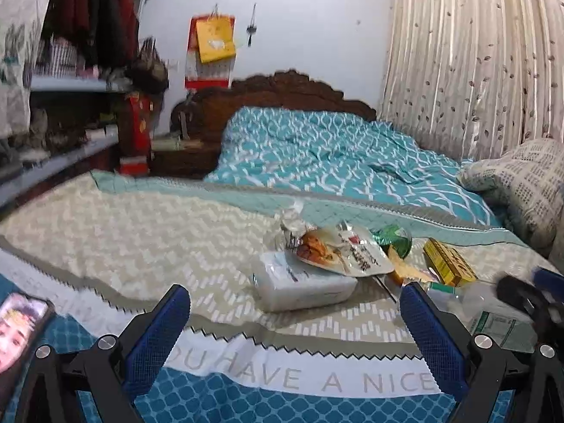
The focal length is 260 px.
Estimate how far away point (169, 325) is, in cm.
8.7
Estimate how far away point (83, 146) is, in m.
0.981
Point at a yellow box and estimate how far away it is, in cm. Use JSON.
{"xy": [447, 262], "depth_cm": 30.5}
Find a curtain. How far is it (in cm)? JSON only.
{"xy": [496, 55], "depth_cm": 103.3}
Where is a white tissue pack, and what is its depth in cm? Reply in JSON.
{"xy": [303, 283], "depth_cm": 23.3}
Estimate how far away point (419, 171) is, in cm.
112.5
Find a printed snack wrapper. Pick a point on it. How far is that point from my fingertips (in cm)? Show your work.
Where the fingertips would meet: pixel (296, 284), depth ≈ 13.1 cm
Printed snack wrapper: pixel (338, 249), depth ≈ 28.7 cm
Forward = object depth − fingertip depth = 28.7 − 13.1 = 15.6 cm
Right of the fingertips ≈ 4.6 cm
Down from the fingertips ≈ 0.3 cm
Straight-line distance = √(forward² + right² + down²) = √(15.6² + 4.6² + 0.3²) = 16.3 cm
